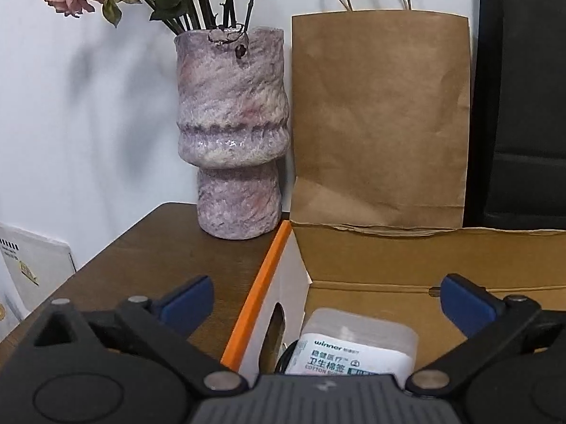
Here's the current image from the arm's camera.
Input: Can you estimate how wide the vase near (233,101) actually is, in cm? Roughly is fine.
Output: Probably around 13 centimeters.
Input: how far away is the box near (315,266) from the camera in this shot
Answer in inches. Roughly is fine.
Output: Around 13 inches.
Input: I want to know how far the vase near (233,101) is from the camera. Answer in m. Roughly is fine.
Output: Maybe 0.35 meters.
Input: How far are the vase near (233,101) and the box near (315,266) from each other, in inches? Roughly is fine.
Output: 7 inches or so.
